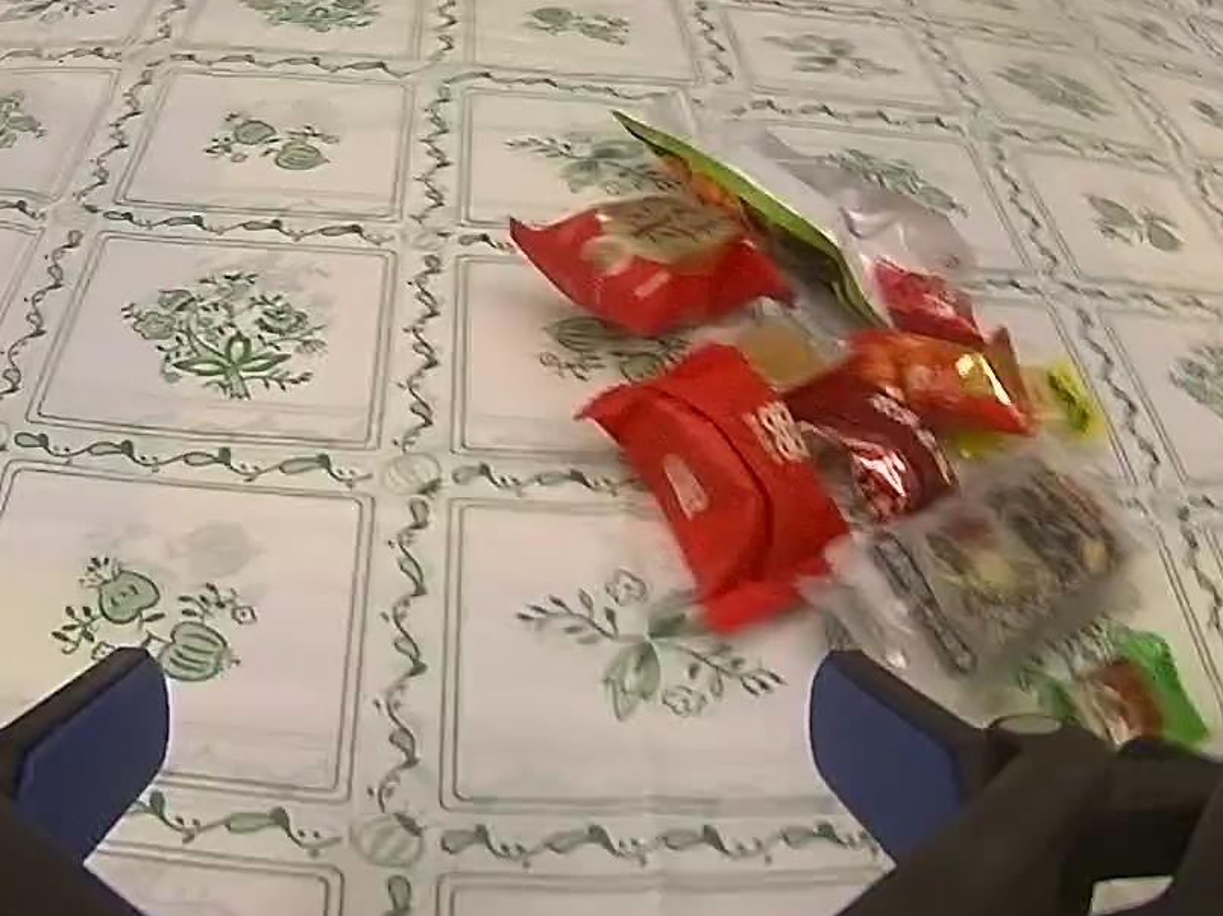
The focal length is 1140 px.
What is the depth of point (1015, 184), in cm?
36.9
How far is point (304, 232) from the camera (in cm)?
31.4
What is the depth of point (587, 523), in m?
0.249
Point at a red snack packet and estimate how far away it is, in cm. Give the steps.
Position in the image: (719, 452)
Edges: (661, 373), (799, 600)
Size in the image = sqrt((799 - 661)^2 + (600 - 373)^2) = 266 px
Real size: about 5.8 cm
Distance = focal length * real size / size in the image = 1140 * 5.8 / 266 = 24.9 cm
